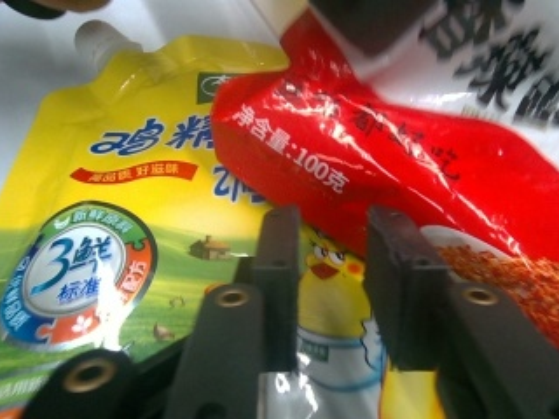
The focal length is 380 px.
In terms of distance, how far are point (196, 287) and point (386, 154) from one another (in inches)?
2.32

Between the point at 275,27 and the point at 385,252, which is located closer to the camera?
the point at 385,252

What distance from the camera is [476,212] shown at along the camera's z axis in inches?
3.21

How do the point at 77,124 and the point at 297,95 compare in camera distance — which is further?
the point at 77,124

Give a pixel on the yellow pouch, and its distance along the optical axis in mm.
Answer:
(96, 201), 117 mm

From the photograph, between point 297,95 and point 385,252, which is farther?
point 297,95

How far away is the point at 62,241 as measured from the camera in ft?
0.359

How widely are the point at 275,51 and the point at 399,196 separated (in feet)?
0.358

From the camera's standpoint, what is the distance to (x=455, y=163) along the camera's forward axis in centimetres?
9.2

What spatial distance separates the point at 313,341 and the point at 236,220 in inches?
1.65

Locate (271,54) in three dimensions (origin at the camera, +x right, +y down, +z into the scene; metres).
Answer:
(-0.003, -0.067, 0.164)

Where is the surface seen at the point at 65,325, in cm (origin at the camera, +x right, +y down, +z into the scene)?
(-5.2, 2.8, 9.4)

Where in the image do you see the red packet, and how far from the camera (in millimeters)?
[488, 201], 87 millimeters

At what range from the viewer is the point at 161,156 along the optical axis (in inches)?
5.10

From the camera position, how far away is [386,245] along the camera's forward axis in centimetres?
7.5

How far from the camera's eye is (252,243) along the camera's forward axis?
11.2 centimetres

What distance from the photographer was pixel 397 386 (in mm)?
91

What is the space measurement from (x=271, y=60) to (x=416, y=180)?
103mm

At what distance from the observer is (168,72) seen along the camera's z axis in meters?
0.154
